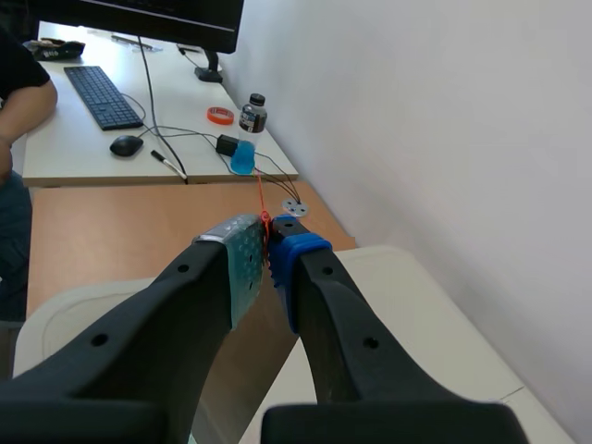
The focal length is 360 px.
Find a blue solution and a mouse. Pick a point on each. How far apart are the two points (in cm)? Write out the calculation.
Blue solution: at (243, 159), depth ≈ 102.0 cm
Mouse: at (126, 145), depth ≈ 93.4 cm
Difference in the image plane ≈ 29.4 cm
Depth difference = 102.0 − 93.4 = 8.6 cm
Straight-line distance = √(difference in the image plane² + depth difference²) = √(29.4² + 8.6²) = 30.6 cm
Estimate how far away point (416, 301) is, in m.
0.541
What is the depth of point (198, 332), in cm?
8.9
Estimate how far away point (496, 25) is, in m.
0.581
